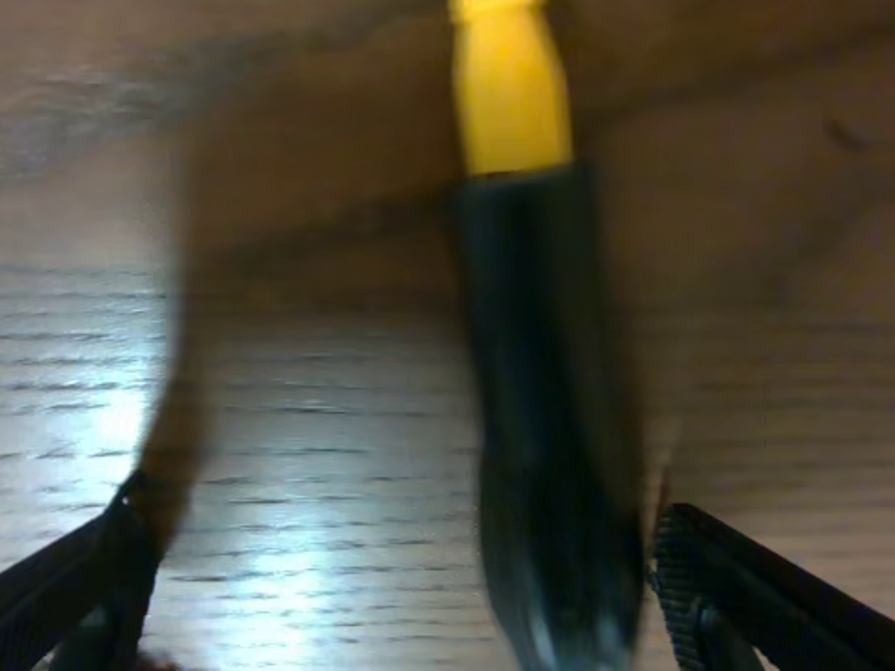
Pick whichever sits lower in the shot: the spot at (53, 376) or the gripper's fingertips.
the gripper's fingertips
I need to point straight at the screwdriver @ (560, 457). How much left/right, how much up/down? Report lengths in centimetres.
2.0 to the right / 2.7 up
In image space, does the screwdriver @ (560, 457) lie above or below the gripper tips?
above
